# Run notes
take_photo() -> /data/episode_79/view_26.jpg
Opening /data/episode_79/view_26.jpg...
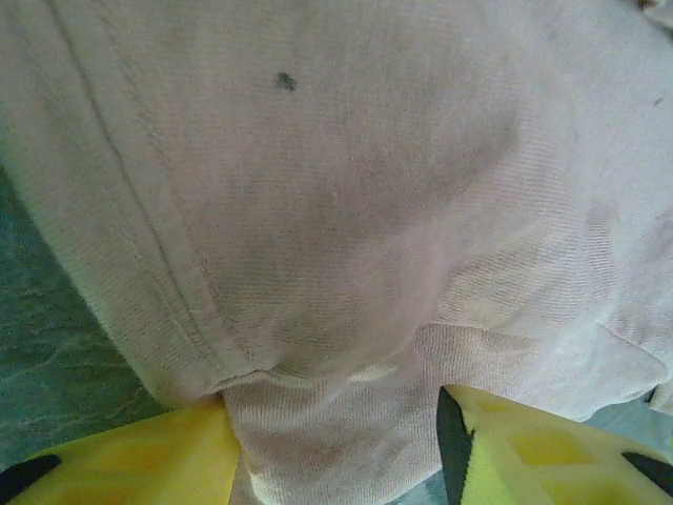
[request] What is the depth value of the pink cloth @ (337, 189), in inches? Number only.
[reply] 3.3
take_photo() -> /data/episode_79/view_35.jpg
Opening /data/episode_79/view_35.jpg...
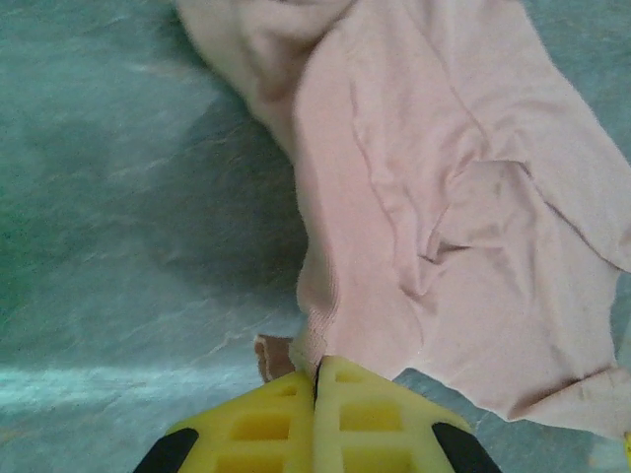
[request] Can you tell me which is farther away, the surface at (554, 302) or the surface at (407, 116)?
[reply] surface at (554, 302)
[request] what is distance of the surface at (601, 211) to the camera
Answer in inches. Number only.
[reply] 18.8
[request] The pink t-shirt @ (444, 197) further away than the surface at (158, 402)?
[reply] Yes
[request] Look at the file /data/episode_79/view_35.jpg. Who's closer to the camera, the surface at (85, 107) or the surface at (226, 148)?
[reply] surface at (85, 107)
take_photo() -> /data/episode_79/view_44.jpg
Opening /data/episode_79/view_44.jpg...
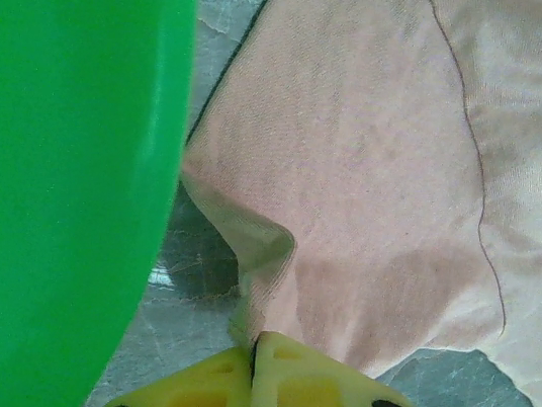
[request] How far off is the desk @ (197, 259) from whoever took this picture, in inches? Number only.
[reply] 5.8
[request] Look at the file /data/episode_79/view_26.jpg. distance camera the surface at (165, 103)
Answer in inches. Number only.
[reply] 2.6
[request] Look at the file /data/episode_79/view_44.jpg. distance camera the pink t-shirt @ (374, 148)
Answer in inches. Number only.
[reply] 6.3
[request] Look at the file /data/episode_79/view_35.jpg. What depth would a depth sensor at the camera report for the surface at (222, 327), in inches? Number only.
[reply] 9.8
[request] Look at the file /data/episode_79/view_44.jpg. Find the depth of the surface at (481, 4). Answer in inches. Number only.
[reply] 5.9
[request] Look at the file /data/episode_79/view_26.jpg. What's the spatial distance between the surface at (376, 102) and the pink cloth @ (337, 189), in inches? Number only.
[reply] 0.8
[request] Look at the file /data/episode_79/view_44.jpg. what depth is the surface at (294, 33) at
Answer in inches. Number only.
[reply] 5.1
